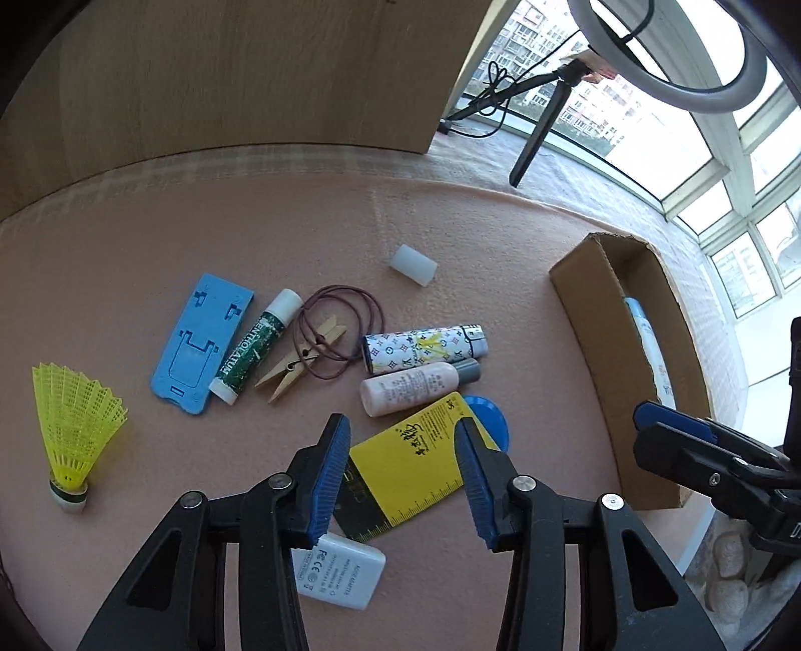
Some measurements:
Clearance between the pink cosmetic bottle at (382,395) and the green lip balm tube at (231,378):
5.0 centimeters
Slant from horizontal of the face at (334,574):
1°
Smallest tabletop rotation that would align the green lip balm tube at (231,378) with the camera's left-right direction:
62°
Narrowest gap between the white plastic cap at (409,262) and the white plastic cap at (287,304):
6.8 centimeters
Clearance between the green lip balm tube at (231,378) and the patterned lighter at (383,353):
4.0 centimeters
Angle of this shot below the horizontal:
59°
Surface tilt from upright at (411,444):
78°
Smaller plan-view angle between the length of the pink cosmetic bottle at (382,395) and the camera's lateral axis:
18°
